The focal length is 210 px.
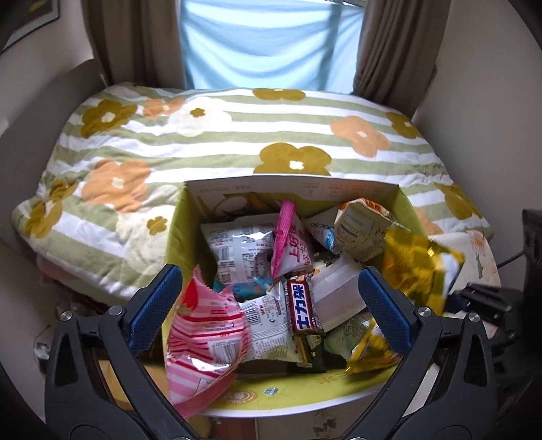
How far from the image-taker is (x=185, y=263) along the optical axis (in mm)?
215

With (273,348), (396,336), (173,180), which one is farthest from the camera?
(173,180)

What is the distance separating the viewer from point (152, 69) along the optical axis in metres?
0.909

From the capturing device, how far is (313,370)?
0.204 m

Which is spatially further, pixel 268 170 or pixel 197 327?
pixel 268 170

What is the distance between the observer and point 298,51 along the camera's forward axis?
1009mm

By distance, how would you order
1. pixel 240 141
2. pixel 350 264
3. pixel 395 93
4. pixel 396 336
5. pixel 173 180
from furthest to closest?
pixel 395 93
pixel 240 141
pixel 173 180
pixel 350 264
pixel 396 336

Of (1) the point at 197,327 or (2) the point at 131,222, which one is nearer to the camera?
(1) the point at 197,327

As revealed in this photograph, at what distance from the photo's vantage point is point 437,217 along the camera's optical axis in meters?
0.545

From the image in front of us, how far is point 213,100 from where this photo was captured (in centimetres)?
85.1

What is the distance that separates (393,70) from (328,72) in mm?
437

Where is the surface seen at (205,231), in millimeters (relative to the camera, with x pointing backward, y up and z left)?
(-262, -31, 85)

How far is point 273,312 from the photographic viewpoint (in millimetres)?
197

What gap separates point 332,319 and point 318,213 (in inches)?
5.99

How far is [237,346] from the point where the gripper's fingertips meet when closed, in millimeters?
74

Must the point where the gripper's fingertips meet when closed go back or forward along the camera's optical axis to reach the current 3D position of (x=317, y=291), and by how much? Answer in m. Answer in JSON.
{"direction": "forward", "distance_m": 0.082}

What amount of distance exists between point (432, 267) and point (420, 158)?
937 mm

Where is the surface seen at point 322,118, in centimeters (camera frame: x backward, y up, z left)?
(-85.2, 39.4, -22.9)

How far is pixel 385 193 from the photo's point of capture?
0.277 m

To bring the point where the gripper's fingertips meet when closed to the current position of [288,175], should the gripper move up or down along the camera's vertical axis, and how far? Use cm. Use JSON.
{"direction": "up", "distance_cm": 7.3}

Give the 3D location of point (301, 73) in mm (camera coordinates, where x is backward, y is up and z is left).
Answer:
(-1137, 862, -197)

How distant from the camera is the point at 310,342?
200 mm

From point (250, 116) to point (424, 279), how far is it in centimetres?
85.3

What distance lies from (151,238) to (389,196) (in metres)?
0.545

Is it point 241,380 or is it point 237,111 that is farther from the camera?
point 237,111

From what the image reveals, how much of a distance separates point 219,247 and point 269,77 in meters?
1.265

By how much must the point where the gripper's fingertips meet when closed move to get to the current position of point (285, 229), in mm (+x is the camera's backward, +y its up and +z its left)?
(-104, 9, -17)
